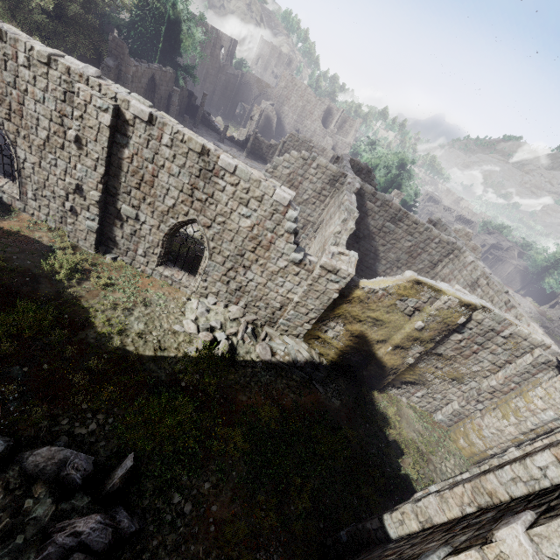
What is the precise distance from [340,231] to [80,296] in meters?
10.9

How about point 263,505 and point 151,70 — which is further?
point 151,70

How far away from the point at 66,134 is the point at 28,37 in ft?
9.66

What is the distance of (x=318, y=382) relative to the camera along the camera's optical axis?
1262 centimetres

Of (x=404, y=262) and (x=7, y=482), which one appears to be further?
(x=404, y=262)

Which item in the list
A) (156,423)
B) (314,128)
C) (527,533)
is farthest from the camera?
(314,128)

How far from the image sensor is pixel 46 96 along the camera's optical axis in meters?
9.53

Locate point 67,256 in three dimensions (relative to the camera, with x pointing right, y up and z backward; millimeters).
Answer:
(-8715, 952, -11500)

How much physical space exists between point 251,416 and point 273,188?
8.06 metres

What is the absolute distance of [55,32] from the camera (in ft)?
71.7

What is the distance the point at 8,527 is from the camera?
17.1 ft

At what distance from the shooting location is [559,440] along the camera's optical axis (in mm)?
4879

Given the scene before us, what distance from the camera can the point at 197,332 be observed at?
1124cm

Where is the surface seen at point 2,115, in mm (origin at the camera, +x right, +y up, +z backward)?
(-10092, 5960, -10172)

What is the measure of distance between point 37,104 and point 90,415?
10523 millimetres

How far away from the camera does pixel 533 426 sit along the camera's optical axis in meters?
11.6

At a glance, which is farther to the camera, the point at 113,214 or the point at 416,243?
the point at 416,243

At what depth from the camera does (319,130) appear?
62.7 metres

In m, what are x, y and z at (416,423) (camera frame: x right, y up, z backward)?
(6.59, -6.97, -13.55)

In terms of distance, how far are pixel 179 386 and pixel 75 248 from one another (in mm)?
7899

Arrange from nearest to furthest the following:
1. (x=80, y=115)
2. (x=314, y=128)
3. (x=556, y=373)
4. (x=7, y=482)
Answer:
1. (x=7, y=482)
2. (x=80, y=115)
3. (x=556, y=373)
4. (x=314, y=128)

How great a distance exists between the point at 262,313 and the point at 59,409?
25.4 feet

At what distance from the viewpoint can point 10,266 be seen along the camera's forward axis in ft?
33.0
